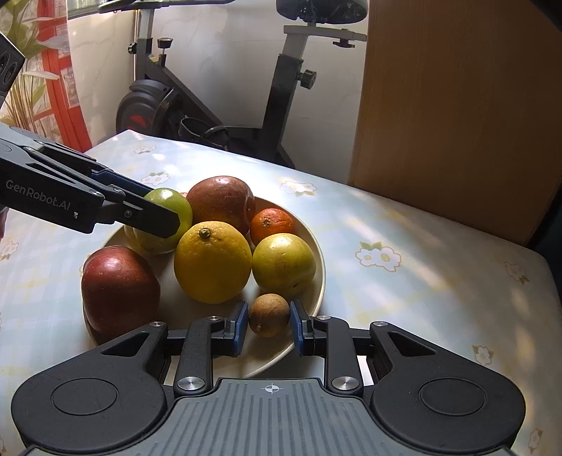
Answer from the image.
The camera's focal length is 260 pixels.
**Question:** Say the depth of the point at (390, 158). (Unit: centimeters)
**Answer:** Approximately 30.4 cm.

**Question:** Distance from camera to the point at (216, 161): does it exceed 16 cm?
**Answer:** yes

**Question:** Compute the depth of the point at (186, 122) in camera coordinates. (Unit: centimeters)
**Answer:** The depth is 61.0 cm.

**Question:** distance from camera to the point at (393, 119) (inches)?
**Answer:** Estimated at 10.6 in.

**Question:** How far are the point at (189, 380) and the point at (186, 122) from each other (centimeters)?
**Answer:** Somewhere around 68.4 cm.

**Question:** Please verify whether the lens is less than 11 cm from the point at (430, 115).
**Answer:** no

